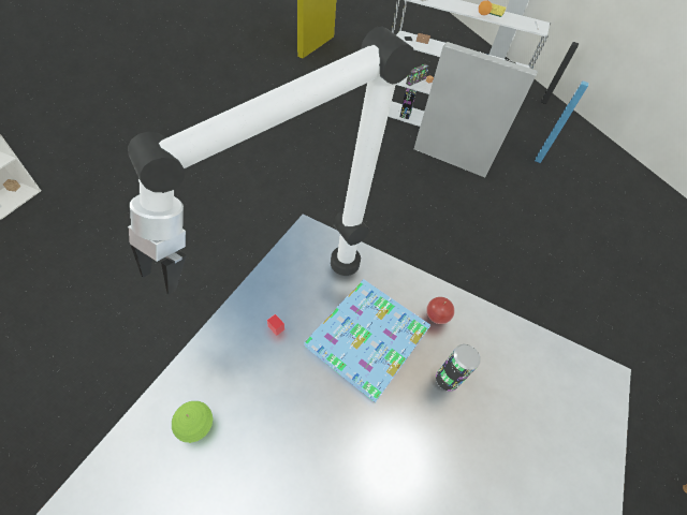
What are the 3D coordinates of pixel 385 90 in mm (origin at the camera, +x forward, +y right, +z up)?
(621, 69, 271)

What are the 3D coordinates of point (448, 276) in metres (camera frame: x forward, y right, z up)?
(1.936, 0.530, -0.095)

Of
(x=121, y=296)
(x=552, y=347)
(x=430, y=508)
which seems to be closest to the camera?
(x=430, y=508)

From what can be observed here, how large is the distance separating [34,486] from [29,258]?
1.019 meters

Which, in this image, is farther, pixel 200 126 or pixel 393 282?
pixel 393 282

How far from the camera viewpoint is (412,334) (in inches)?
34.98

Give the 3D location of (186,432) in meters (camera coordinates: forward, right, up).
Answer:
(0.687, -0.283, -0.315)

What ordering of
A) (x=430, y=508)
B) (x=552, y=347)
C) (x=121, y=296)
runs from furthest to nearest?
(x=121, y=296) > (x=552, y=347) > (x=430, y=508)

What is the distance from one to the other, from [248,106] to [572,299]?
1.926m

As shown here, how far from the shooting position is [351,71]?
0.570 metres

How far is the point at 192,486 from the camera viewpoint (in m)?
0.688

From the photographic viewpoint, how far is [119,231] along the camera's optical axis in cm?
192.1

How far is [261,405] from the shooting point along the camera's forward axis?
2.571ft

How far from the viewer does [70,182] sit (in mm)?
2090

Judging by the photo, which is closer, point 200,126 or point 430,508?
point 200,126

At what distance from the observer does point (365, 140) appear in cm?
69.5

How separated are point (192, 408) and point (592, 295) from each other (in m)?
1.980

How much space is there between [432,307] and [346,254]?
243 mm

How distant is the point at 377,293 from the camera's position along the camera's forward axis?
948 millimetres

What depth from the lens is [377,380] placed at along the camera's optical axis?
81.5 centimetres

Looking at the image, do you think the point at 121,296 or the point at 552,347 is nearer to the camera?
the point at 552,347

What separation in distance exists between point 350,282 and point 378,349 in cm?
20.0

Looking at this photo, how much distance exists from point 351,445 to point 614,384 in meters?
0.627
